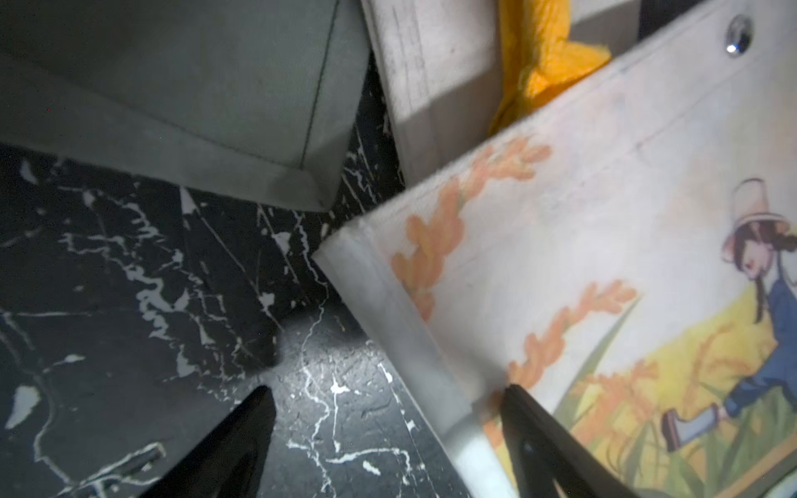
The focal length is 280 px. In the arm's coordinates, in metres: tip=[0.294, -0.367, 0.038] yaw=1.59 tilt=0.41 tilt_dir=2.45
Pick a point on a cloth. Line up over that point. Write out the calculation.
Cloth: at (543, 61)
Where the gripper would land: (375, 361)
Gap right in the image: about 0.048 m
Gap up in the image: about 0.103 m
Image right, in the arm's axes = (cos(yaw), sin(yaw)) = (cos(1.59), sin(1.59)) = (-0.019, 1.000)
Image up, in the arm's axes = (-sin(yaw), cos(yaw)) = (-1.000, -0.019)
Move = gap right * image right + gap up * image up = 0.048 * (-0.019, 1.000) + 0.103 * (-1.000, -0.019) = (-0.104, 0.046) m
New position = tip + move = (0.294, -0.367) + (-0.104, 0.046) = (0.190, -0.321) m
Length of the move = sqrt((-0.104)^2 + 0.046^2) = 0.114 m
Lined up before the move (within 0.02 m)? 0.114 >= 0.02, so no
